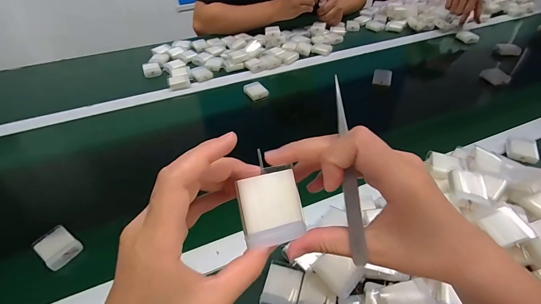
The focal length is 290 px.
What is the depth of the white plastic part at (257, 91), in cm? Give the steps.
Edge pixels: (246, 94), (265, 88)
True size across the view ≈ 4.8 cm
Apparent size = √((265 − 246)² + (94 − 88)²) = 20 px
Distance = focal length × true size ÷ apparent size = 290 × 4.8 ÷ 20 = 69.6 cm
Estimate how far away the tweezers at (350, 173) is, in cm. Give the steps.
Edge pixels: (335, 75), (362, 265)
True size across the view ≈ 12.0 cm
Apparent size = √((362 − 335)² + (265 − 75)²) = 192 px
Distance = focal length × true size ÷ apparent size = 290 × 12.0 ÷ 192 = 18.1 cm
